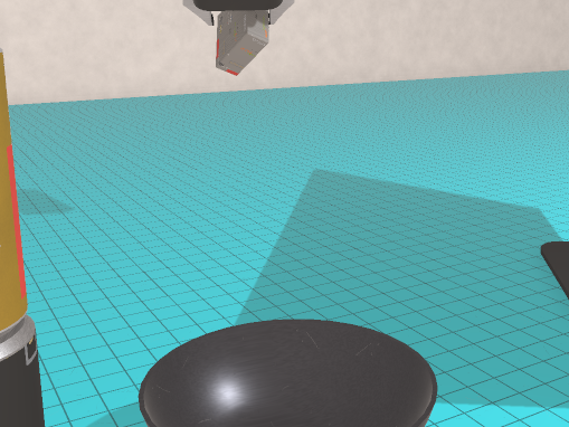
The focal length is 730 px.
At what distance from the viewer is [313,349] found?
0.536m

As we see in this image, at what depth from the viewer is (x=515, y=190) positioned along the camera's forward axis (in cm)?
113.7

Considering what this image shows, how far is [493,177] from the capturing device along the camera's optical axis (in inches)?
48.46

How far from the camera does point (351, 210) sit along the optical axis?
104.2cm

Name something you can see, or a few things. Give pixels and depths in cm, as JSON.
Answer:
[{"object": "bowl", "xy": [287, 409], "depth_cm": 51.8}, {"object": "box", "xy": [240, 38], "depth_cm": 84.6}]

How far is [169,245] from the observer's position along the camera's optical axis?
2.976 feet

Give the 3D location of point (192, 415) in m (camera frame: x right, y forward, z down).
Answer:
(-0.059, 0.489, 0.131)

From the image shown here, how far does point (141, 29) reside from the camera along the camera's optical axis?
2.442m

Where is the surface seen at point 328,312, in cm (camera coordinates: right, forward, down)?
(4.2, 69.6, 9.3)

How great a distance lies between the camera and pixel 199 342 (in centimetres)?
51.5

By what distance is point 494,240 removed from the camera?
89.3cm

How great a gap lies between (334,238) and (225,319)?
0.872 ft
